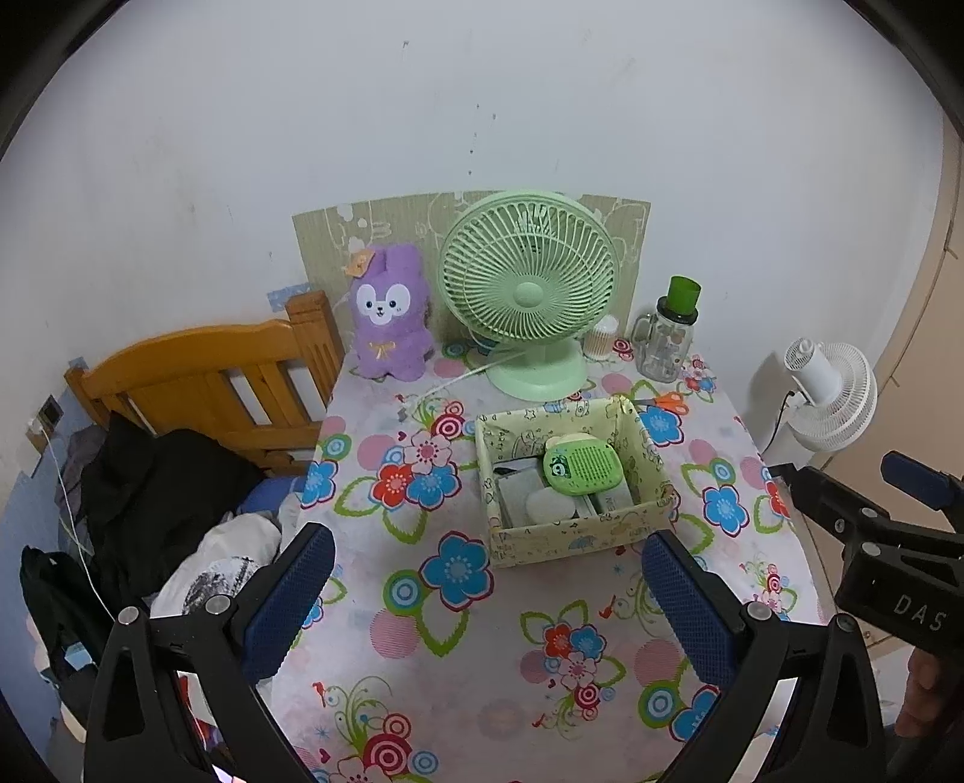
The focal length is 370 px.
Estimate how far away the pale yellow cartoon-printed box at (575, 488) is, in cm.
43.1
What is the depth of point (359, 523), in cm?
44.0
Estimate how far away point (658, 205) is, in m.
0.505
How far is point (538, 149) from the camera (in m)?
0.443
